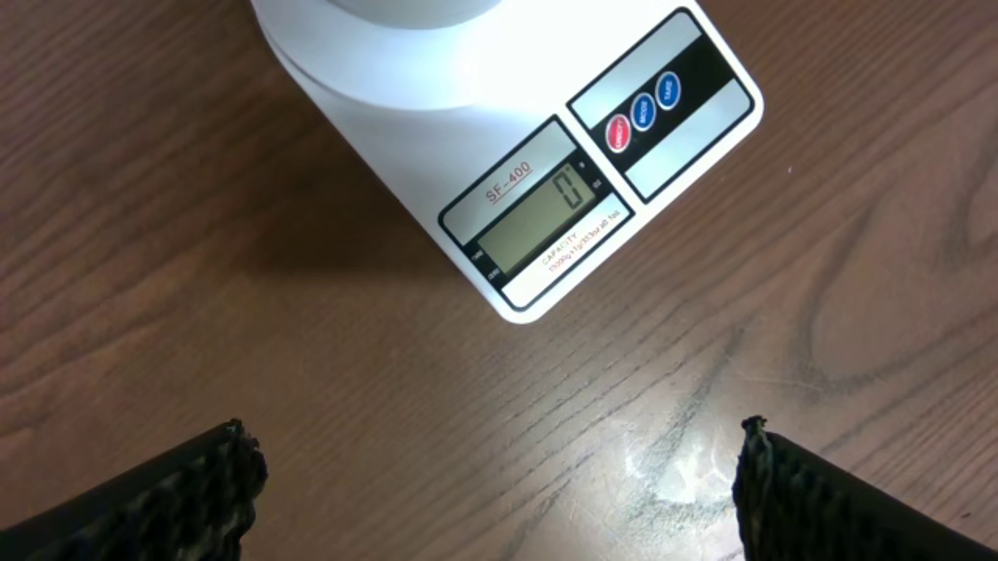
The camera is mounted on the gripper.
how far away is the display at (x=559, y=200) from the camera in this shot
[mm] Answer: 217 millimeters or so.
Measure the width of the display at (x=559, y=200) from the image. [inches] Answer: About 0.8 inches.
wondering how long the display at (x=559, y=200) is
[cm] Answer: Somewhere around 5.1 centimeters.
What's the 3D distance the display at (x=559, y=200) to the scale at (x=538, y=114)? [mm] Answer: About 37 millimeters.
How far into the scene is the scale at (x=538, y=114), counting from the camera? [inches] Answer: Its depth is about 8.4 inches.
